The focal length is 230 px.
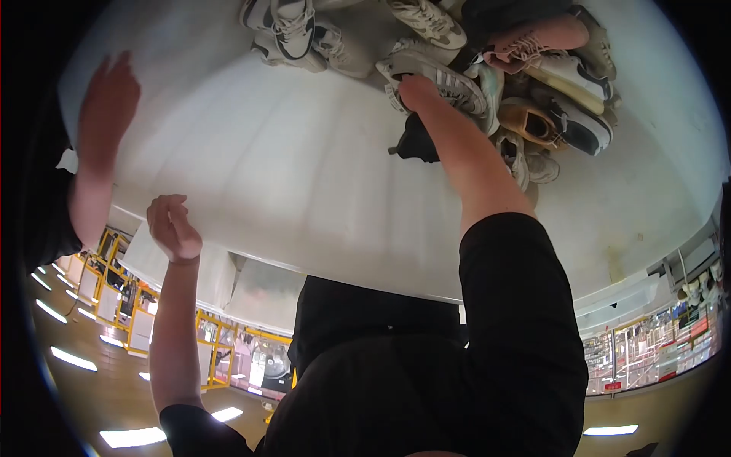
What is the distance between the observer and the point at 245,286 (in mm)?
2080

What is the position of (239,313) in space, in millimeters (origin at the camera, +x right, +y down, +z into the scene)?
(-1534, 826, 2042)

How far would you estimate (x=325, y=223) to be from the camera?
15.09 inches

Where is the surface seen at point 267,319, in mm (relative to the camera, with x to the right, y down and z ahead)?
(-1209, 870, 2116)

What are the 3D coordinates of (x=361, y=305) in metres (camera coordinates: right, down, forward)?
(-0.043, 0.133, 0.436)

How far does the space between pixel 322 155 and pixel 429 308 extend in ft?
1.196

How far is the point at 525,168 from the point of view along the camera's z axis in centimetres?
64.7

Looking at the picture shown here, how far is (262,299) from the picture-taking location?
6.866ft

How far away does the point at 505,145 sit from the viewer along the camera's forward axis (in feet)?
2.079

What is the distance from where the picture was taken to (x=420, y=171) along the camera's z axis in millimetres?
553

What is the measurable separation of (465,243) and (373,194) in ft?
0.798

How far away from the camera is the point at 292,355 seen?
505mm

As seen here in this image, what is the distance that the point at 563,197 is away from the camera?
0.622 m

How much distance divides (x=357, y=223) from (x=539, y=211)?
0.662m

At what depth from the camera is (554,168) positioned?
2.122 feet
